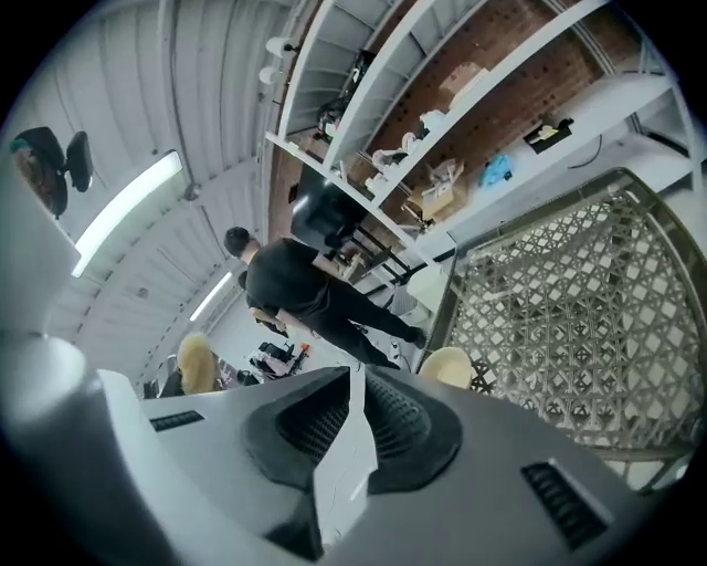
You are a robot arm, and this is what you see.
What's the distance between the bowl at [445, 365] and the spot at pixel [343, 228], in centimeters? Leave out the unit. 145.7
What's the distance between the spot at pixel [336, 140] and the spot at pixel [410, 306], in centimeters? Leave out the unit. 129.0
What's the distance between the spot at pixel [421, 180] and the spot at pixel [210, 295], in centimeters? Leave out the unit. 339.6
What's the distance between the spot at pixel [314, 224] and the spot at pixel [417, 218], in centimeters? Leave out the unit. 107.8
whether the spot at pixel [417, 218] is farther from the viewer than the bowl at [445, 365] yes
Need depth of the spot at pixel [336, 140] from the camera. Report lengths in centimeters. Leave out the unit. 76.4
